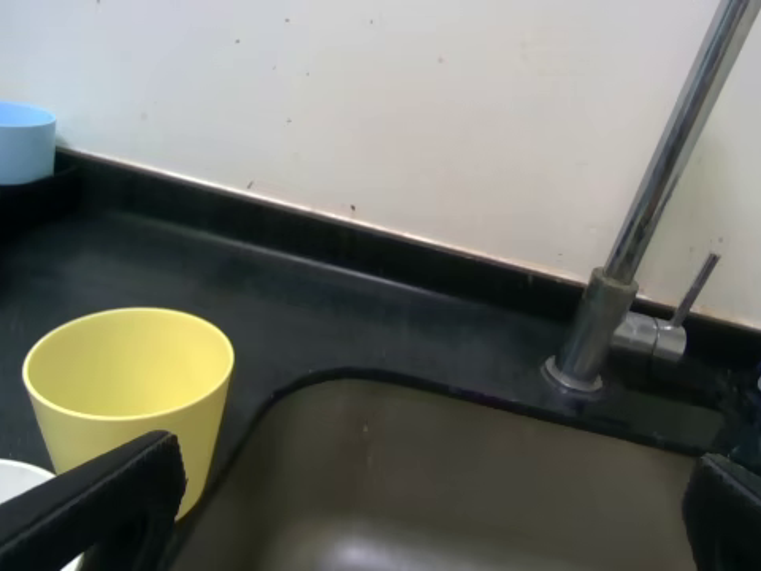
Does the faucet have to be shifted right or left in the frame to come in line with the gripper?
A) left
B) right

A)

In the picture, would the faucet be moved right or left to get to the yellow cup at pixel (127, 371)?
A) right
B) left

B)

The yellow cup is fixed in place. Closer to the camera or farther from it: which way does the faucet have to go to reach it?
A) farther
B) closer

B)

